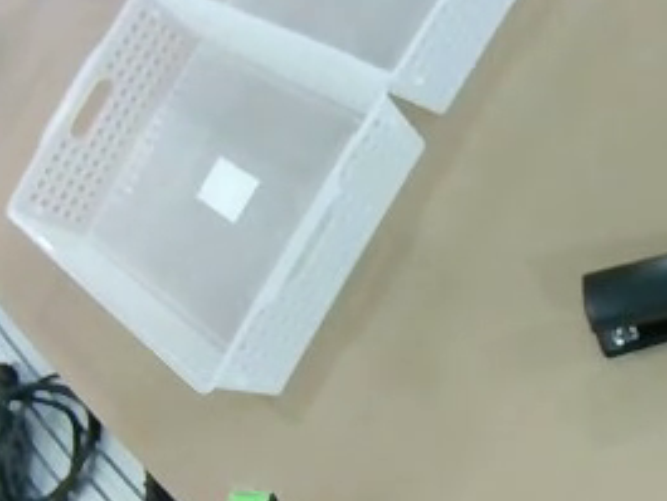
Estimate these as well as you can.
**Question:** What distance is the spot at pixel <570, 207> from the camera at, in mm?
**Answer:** 522 mm

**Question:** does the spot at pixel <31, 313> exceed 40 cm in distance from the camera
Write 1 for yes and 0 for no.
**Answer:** 1

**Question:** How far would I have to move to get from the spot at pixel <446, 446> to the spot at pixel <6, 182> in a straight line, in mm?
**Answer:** 548 mm

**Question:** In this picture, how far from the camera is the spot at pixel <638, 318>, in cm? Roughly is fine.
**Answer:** 44 cm

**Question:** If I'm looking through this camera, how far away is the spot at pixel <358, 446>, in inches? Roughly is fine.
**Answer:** 22 in

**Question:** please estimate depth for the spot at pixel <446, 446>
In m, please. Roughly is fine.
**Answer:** 0.52 m

